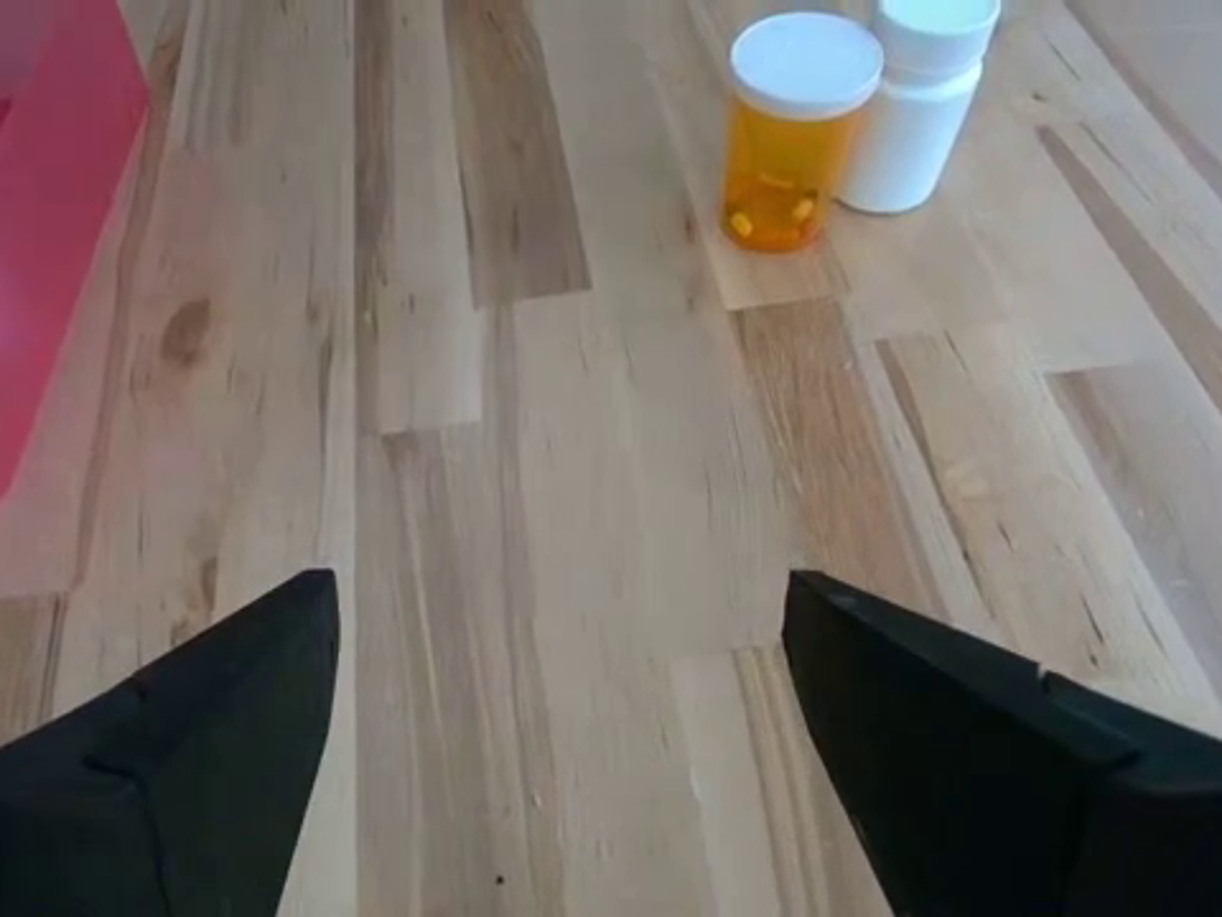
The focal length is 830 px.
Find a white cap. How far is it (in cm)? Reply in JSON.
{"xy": [805, 54], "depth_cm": 25.3}
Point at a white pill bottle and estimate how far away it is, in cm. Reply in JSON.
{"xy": [884, 179], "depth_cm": 29.1}
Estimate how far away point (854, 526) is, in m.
0.242
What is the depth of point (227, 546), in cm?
26.2
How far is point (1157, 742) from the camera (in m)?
0.062
